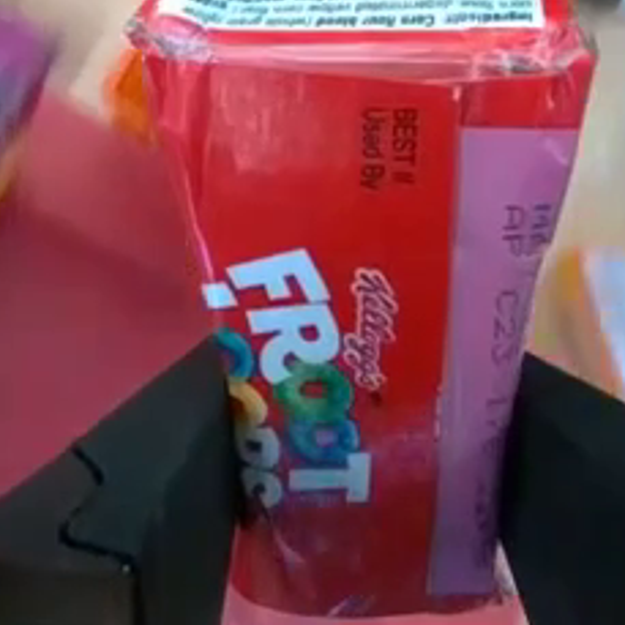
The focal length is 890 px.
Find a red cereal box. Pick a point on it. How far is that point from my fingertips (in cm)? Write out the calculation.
Where the fingertips would meet: at (362, 377), depth ≈ 11.0 cm
Red cereal box: at (361, 39), depth ≈ 7.3 cm
Ahead = object depth - fingertip depth = 7.3 - 11.0 = -3.7 cm
Right of the fingertips ≈ -0.3 cm
Down from the fingertips ≈ -3.4 cm
Straight-line distance = √(ahead² + right² + down²) = √((-3.7)² + (-0.3)² + (-3.4)²) = 5.0 cm
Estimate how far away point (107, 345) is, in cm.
32.0
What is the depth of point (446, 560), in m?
0.09
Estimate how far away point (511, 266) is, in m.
0.08
